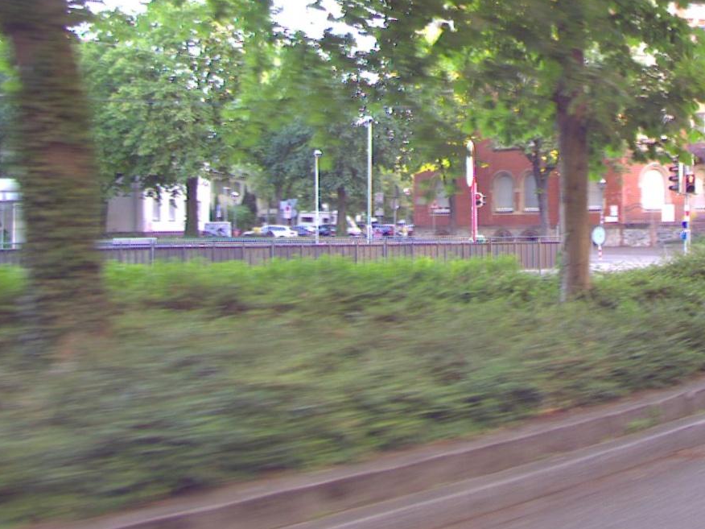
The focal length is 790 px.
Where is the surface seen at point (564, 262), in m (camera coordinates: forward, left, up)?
(9.62, -2.62, 0.02)

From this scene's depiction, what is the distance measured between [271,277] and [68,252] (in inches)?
139

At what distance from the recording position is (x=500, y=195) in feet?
169

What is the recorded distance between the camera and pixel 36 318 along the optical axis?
604cm

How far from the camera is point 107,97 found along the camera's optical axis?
37.3 m

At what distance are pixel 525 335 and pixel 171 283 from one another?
3.84 meters

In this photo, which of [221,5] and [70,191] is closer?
[70,191]

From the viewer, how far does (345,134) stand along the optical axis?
40.1 metres

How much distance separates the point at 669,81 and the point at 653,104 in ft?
1.84

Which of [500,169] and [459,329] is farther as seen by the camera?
[500,169]

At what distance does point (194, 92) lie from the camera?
38.1 m

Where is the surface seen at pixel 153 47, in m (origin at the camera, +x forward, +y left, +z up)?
(37.67, 9.39, 9.88)

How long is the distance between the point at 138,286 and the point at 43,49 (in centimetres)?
335

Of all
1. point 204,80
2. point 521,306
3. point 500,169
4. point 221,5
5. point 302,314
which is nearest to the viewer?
point 302,314

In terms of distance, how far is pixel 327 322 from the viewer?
748cm

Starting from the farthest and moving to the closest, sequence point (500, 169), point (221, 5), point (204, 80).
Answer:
point (500, 169) → point (204, 80) → point (221, 5)

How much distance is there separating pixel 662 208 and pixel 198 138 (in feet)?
84.1

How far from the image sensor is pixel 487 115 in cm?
1093

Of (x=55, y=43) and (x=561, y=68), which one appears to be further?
(x=561, y=68)

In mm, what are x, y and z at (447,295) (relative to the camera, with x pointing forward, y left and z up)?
(9477, -1147, -351)

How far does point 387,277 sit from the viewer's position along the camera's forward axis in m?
9.14

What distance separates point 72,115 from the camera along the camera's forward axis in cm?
597

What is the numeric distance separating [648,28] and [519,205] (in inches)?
1607
